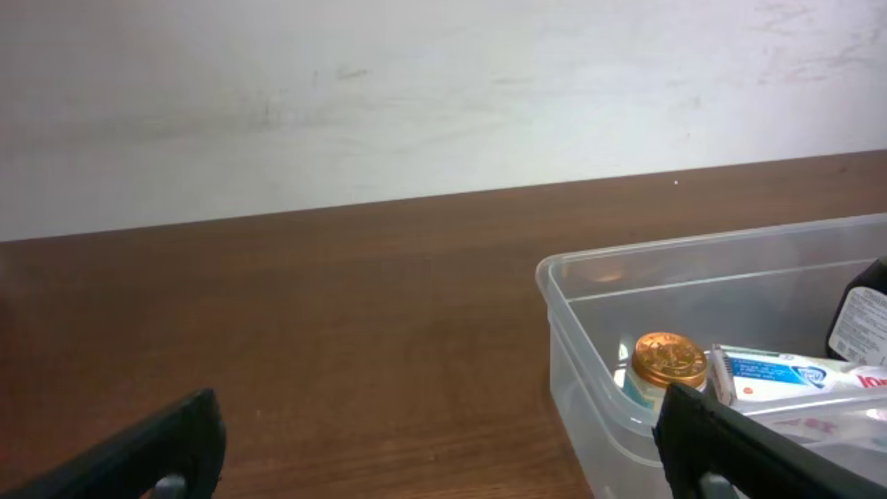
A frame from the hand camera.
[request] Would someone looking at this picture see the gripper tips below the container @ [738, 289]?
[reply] yes
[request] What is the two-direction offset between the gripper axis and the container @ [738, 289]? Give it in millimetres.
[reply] right by 202 mm / down by 88 mm
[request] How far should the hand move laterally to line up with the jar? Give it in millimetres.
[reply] right by 131 mm
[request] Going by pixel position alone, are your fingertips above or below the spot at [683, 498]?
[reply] above
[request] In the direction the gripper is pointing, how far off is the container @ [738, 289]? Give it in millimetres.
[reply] 195 mm
